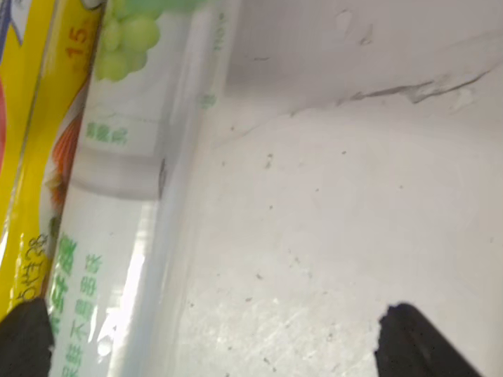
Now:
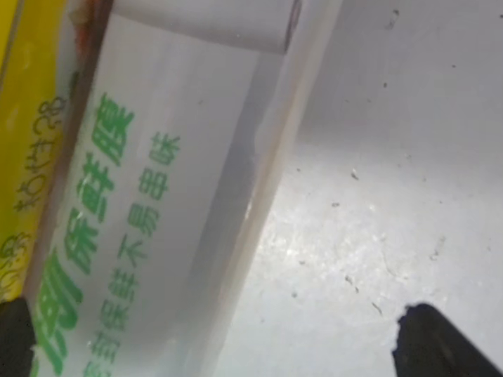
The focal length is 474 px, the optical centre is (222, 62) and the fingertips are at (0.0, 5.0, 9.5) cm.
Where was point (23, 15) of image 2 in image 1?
[17, 189]
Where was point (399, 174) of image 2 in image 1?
[291, 273]
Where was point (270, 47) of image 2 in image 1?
[150, 197]
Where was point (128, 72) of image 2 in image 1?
[73, 218]
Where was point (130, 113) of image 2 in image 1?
[75, 243]
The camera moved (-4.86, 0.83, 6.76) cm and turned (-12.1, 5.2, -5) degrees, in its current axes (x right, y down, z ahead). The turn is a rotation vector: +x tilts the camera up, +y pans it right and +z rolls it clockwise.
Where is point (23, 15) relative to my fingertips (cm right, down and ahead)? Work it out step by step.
Match in image 1: (17, 189)
Lens distortion: small
With the camera's turn undone = (17, 189) rotated by (12.1, -5.2, 5) degrees = (-35, 69)
Disparity in x = -35 - 23 = -58 px
Pixels from centre = -35 - 222 = -257 px
Depth = (focal length * move right - pixels from centre * move ahead) / disparity = (474 * (-4.86) - (-257) * 6.76) / (-58) = (-2303.64 - (-1737.32)) / (-58) = -566.32 / (-58) = 9.8 cm
Right of the camera = (x - centre x) * depth / focal length = (23 - 222) * 9.8 / 474 = -4.1 cm
Down from the camera = (y - centre y) * depth / focal length = (15 - 62) * 9.8 / 474 = -1.0 cm
From the fingertips = (right, down, depth) - fingertips = (-4.1, -1.0, 9.8) - (0.0, 5.0, 9.5) = (-4.1, -6.0, 0.3) cm
If I closed now, would that point be between the fingertips? no
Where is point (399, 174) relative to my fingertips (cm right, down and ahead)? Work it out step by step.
Match in image 1: (291, 273)
Lens distortion: small
With the camera's turn undone = (291, 273) rotated by (12.1, -5.2, 5) degrees = (231, 164)
Disparity in x = 231 - 399 = -168 px
Pixels from centre = 231 - 222 = 9 px
Depth = (focal length * move right - pixels from centre * move ahead) / disparity = (474 * (-4.86) - 9 * 6.76) / (-168) = (-2303.64 - 60.84) / (-168) = -2364.48 / (-168) = 14.1 cm
Right of the camera: about 5.2 cm
Down from the camera: about 3.1 cm
From the fingertips = (right, down, depth) - fingertips = (5.2, 3.1, 14.1) - (0.0, 5.0, 9.5) = (5.2, -1.9, 4.6) cm
If I closed now, would that point be between the fingertips? no
